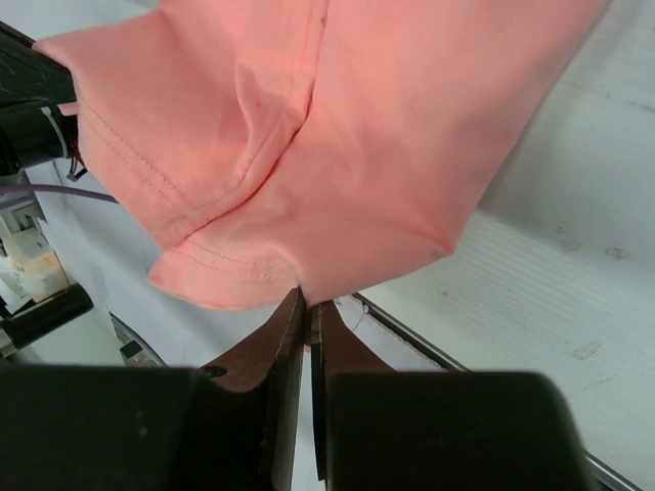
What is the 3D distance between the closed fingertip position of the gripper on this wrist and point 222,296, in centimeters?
4.0

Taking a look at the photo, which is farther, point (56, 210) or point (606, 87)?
point (56, 210)

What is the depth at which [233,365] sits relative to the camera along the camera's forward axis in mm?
78

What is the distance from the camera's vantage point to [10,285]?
2.759 feet

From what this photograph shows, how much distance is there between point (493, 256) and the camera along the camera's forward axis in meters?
0.183

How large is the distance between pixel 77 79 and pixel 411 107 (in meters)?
0.153

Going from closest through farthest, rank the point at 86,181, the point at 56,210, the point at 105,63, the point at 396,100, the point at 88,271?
the point at 396,100 < the point at 105,63 < the point at 86,181 < the point at 56,210 < the point at 88,271

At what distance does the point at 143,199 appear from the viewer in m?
0.182

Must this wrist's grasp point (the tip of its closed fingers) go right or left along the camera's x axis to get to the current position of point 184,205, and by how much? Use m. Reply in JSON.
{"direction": "left", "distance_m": 0.057}

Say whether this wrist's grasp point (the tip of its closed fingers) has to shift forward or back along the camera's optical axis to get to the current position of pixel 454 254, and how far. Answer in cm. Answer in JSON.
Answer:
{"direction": "forward", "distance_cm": 4.7}

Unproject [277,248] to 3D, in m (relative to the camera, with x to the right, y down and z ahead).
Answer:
(-0.018, -0.001, 0.142)

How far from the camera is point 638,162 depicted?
13.1 centimetres

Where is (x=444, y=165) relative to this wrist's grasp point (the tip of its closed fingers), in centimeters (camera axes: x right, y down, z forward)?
(5.1, -4.9, 0.2)

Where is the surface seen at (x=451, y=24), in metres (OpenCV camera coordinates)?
(0.043, -0.079, 0.137)

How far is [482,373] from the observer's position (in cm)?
3.6

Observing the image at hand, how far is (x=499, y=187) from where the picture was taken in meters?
0.166

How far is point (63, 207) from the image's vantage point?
64.2cm

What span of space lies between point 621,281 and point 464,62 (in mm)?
102

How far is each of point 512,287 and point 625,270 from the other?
0.149 feet

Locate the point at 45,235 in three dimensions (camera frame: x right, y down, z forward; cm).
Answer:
(-59.4, -3.4, 83.4)

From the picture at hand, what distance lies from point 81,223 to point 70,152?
0.218m

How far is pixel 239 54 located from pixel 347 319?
0.566 feet

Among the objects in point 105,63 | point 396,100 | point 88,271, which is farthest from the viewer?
point 88,271

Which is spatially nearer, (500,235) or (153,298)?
(500,235)

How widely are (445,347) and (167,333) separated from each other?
51.6 cm

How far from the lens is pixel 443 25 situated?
0.139 m

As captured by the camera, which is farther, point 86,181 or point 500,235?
point 86,181
